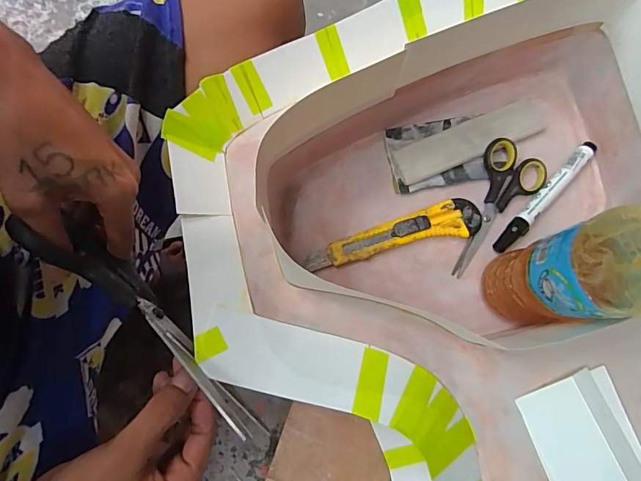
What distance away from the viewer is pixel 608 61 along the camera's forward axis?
0.379m

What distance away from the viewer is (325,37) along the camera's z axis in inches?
12.93

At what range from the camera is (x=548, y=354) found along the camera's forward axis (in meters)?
0.291

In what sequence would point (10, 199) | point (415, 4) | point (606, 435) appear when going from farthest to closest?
point (415, 4)
point (606, 435)
point (10, 199)

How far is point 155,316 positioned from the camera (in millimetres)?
292

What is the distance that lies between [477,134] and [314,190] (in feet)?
0.547

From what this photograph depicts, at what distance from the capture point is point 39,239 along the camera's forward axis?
0.845ft

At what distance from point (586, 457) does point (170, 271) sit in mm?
541

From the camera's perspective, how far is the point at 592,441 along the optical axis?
0.281 meters

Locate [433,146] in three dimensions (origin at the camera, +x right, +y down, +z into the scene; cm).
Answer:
(10.9, -9.1, 40.1)

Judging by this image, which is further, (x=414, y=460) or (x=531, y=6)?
(x=414, y=460)

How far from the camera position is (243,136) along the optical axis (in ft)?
1.081

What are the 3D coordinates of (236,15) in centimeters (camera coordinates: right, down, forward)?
(-8.1, -21.6, 39.9)

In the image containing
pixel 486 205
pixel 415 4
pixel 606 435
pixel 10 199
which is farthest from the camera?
pixel 486 205

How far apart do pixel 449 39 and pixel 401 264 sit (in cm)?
19.0

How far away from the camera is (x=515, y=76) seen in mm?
421

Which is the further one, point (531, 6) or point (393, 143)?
point (393, 143)

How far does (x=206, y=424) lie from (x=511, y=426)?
0.208 metres

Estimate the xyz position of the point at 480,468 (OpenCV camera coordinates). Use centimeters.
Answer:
(10.9, 15.5, 28.3)

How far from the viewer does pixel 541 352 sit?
0.956 ft

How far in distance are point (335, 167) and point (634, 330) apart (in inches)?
10.86

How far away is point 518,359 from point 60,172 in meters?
0.321

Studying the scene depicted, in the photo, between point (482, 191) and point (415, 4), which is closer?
point (415, 4)
